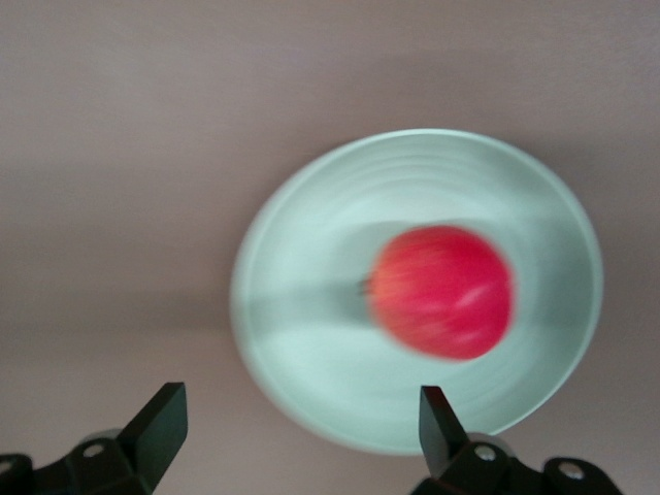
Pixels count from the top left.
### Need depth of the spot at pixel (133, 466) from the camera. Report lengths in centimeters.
11.1

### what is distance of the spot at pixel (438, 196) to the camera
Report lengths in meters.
0.244

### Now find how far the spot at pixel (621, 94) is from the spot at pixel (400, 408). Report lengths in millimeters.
245

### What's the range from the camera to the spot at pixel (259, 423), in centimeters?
31.6

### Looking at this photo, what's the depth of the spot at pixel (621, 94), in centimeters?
22.9

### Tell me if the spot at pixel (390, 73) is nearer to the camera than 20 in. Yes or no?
Yes.

